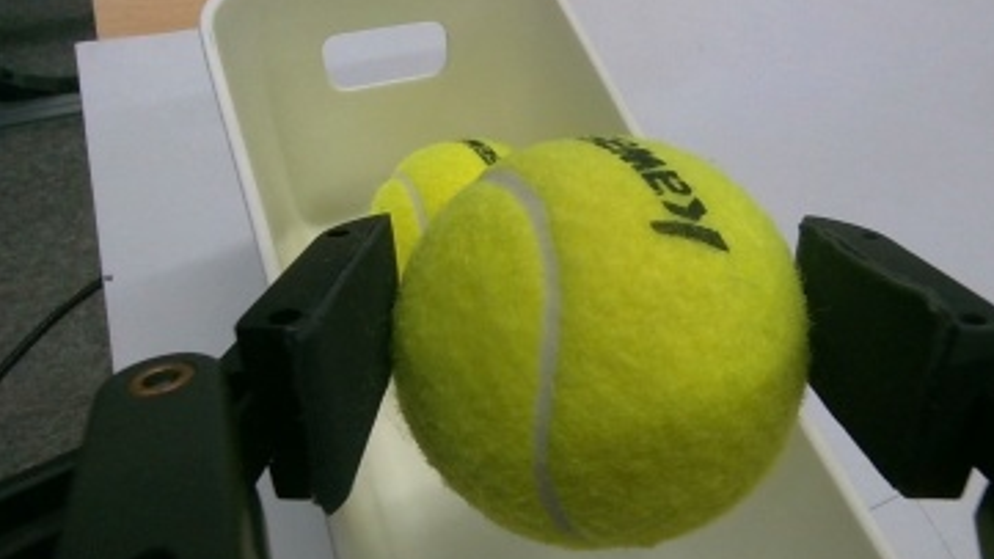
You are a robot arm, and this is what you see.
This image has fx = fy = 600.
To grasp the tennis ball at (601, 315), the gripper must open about 0.056m.
